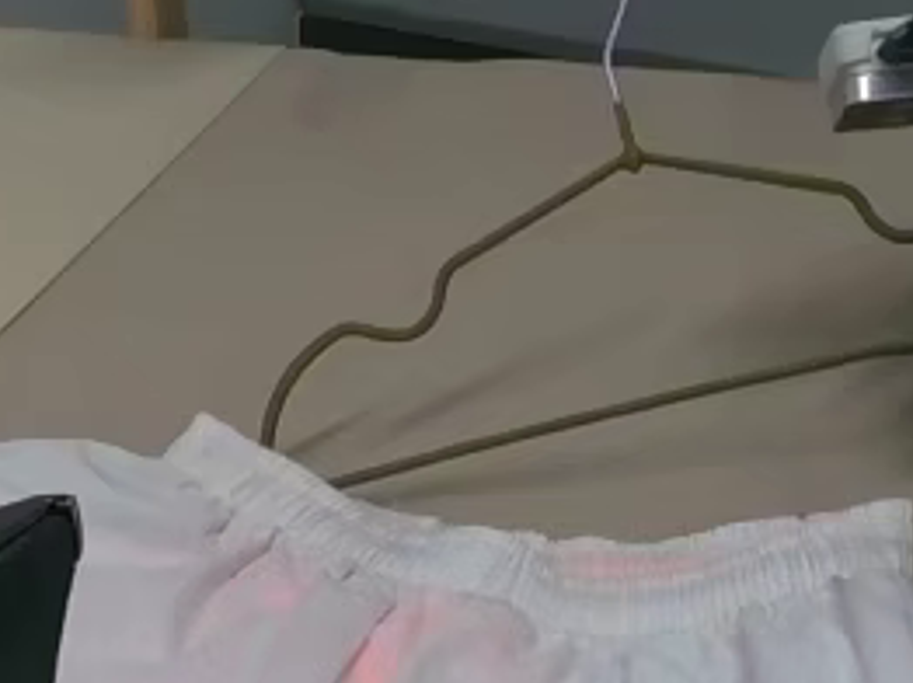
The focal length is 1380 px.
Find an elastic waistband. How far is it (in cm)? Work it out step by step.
Location: (580, 587)
Endpoints: (225, 504), (834, 580)
Apparent size = √((834 − 225)² + (580 − 504)²) = 614 px
Physical size ≈ 17.4 cm
Depth = focal length × physical size / apparent size = 1380 × 17.4 / 614 = 39.1 cm
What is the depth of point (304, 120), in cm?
72.1
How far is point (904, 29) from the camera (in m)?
0.424
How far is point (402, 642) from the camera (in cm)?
36.7
